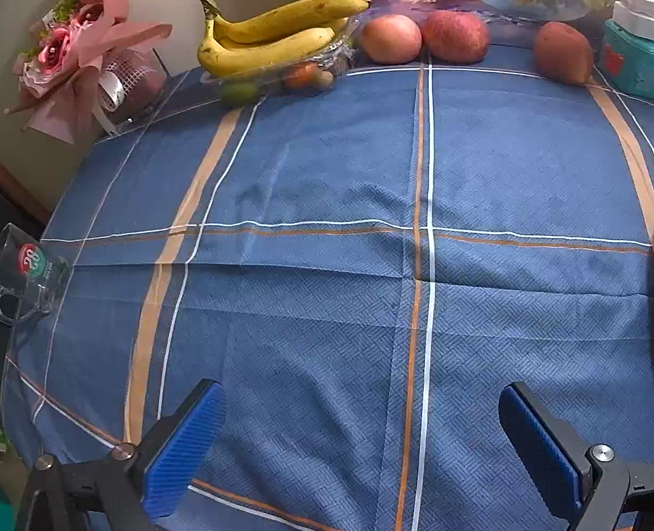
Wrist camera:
**Please estimate how far the spot at (513, 254) lies from the spot at (170, 175).
Options: 0.361 meters | 0.572 meters | 0.227 meters | 0.909 meters**
0.361 meters

**which of the spot at (202, 159) and the spot at (513, 254) does the camera see from farther away
Options: the spot at (513, 254) | the spot at (202, 159)**
the spot at (202, 159)

**i need the depth for the spot at (142, 330)
Options: 0.520 meters | 0.257 meters**
0.257 meters

**camera to the spot at (170, 175) distance pls
Options: 0.348 meters | 0.245 meters**
0.348 meters

**What is the distance between the camera and the spot at (146, 112)?
Options: 0.483 meters | 0.262 meters**
0.483 meters

**Please estimate how far the spot at (506, 529) lies from the spot at (305, 136).
Options: 0.741 meters | 0.353 meters | 0.512 meters**
0.353 meters

**how far away is the spot at (305, 136) from the camera in this shot
Options: 0.070 meters | 0.304 meters | 0.632 meters | 0.146 meters**
0.304 meters

**What's the distance from my viewpoint to the spot at (506, 529)?
Options: 0.119 meters | 0.064 meters | 0.220 meters**
0.119 meters

